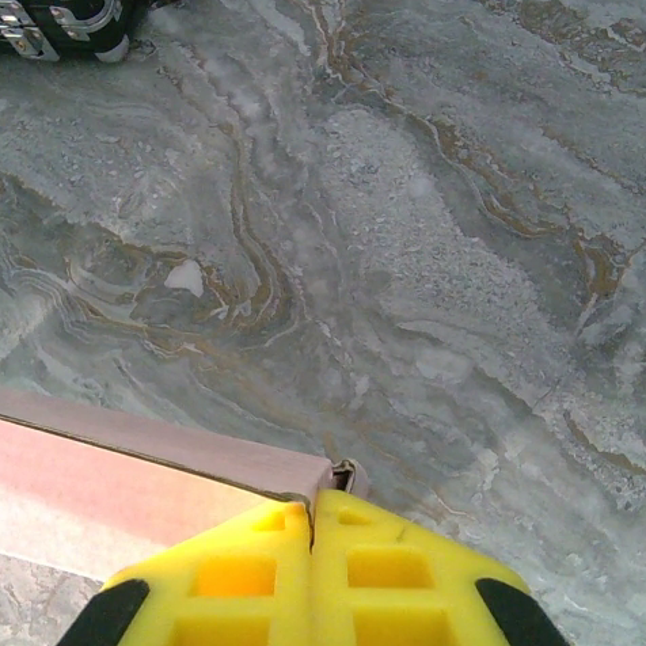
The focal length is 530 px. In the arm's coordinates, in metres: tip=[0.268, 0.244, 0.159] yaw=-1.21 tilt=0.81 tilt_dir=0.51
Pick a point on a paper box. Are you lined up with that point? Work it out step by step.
Paper box: at (73, 491)
Spot straight below the gripper: (363, 519)
Offset right in the image: about -0.051 m
Offset up in the image: about 0.006 m
Image right, in the arm's axes = (cos(yaw), sin(yaw)) = (cos(-1.21), sin(-1.21)) = (0.353, -0.936)
Image up, in the arm's axes = (-sin(yaw), cos(yaw)) = (0.936, 0.353)
Move = offset right * image right + offset up * image up = -0.051 * (0.353, -0.936) + 0.006 * (0.936, 0.353) = (-0.012, 0.050) m
Target = tip + move = (0.268, 0.244) + (-0.012, 0.050) = (0.256, 0.294) m
Distance to move = sqrt((-0.012)^2 + 0.050^2) = 0.051 m
Lined up (within 0.02 m)? 0.051 >= 0.02, so no
